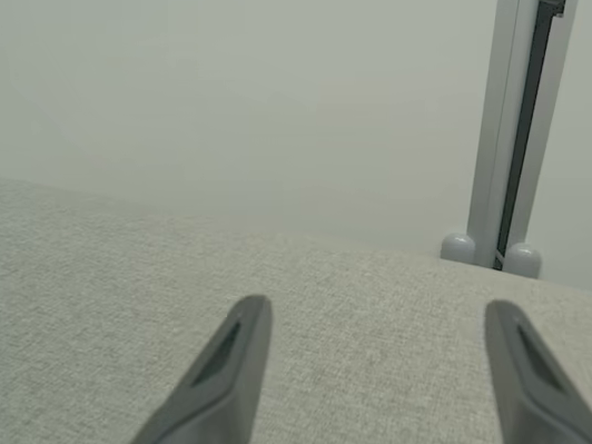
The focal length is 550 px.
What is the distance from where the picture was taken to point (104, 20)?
2.247 feet

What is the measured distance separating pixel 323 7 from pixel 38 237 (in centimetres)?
35.3

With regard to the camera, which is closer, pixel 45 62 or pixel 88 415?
pixel 88 415

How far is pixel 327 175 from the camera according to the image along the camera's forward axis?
62.1 cm

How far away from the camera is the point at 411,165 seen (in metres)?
0.569

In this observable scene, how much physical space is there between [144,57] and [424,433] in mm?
605

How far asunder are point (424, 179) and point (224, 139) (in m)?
0.244

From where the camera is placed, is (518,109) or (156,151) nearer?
(518,109)

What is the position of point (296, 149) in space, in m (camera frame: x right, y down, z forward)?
(0.003, -0.081, 0.627)

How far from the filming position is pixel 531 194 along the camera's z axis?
526 millimetres

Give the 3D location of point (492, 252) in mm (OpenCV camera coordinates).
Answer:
(212, 30, 567)

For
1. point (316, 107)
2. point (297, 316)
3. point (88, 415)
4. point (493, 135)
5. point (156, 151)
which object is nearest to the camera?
point (88, 415)

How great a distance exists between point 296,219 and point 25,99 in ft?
1.356

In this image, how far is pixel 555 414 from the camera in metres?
0.071

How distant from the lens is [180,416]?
0.259 ft

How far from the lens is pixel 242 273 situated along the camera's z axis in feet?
0.935

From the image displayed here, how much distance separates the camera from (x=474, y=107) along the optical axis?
1.696ft

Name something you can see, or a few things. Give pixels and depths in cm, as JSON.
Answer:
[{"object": "upright post", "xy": [533, 52], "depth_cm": 48.7}]
